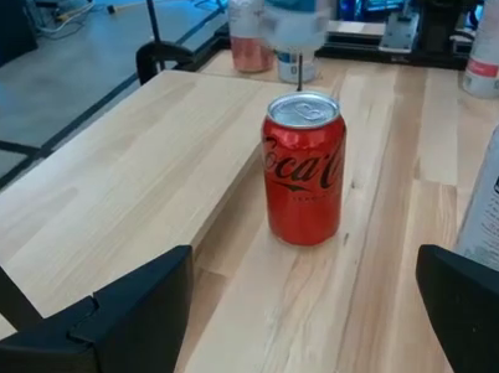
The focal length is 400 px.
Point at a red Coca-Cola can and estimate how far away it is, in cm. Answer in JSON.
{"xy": [304, 169], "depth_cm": 30.6}
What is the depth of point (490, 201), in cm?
22.6
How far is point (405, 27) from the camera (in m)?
0.693
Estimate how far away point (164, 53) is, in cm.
66.6
